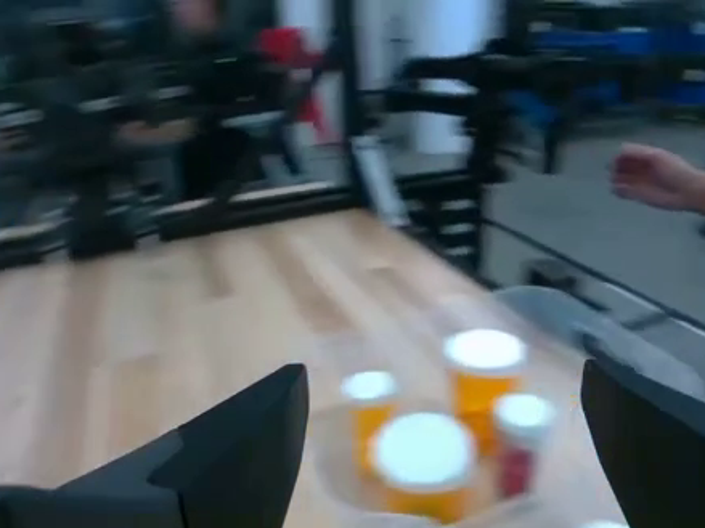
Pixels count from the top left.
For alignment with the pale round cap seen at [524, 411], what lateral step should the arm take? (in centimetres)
6.0 centimetres right
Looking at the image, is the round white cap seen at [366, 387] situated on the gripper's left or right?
left
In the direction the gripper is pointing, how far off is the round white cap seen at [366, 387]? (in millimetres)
158 millimetres
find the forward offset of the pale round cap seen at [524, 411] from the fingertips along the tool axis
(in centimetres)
14.9 centimetres
